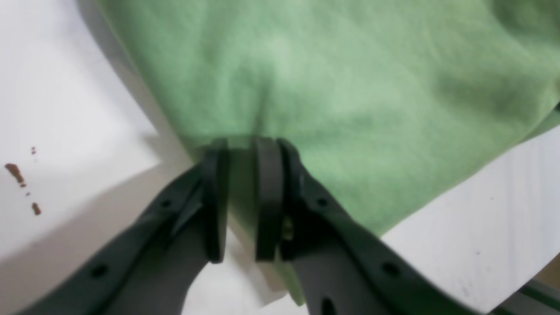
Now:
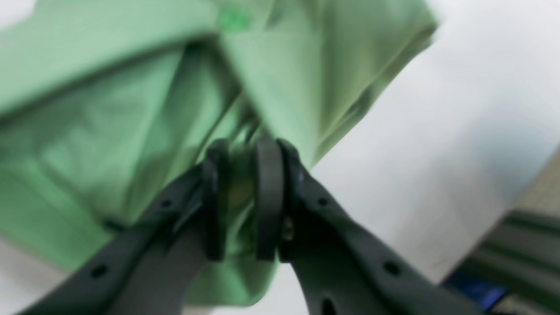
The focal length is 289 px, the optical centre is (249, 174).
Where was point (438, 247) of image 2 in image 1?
[476, 291]
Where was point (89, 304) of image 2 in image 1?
on the gripper
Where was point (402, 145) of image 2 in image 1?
[482, 169]
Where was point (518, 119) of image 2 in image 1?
out of view
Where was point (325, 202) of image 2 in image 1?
on the gripper
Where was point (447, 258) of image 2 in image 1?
[480, 304]
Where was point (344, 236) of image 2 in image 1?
on the gripper
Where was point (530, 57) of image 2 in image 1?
out of view
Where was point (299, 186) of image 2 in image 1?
on the gripper
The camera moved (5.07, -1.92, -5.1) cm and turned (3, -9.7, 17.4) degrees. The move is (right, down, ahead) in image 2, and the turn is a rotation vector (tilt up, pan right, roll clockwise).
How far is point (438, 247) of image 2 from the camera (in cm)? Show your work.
In image 1: (476, 291)
Lens distortion: small
With the camera's turn undone = (476, 291) rotated by (-3, 9.7, -17.4) degrees = (608, 235)
Parallax in x = 608 - 438 = 170 px
Pixels from centre = 608 - 249 = 359 px
Depth = (focal length * move right - pixels from centre * move ahead) / parallax = (289 * 5.07 - 359 * (-5.1)) / 170 = (1465.23 - (-1830.9)) / 170 = 3296.13 / 170 = 19.4 cm
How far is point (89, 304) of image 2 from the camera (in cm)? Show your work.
In image 1: it moves with the camera, so can't triangulate
Depth ≈ 5.3 cm
